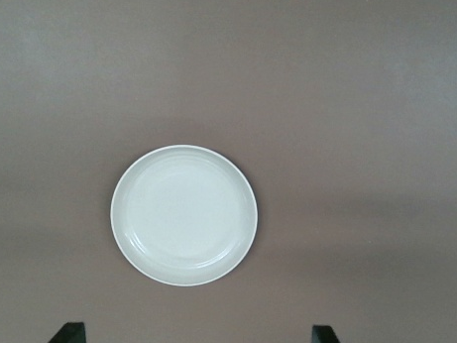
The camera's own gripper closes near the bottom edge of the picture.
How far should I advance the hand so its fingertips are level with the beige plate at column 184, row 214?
The beige plate at column 184, row 214: 37.9 centimeters.
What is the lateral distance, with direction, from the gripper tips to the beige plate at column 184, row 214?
Should be 4.6 centimeters to the left.
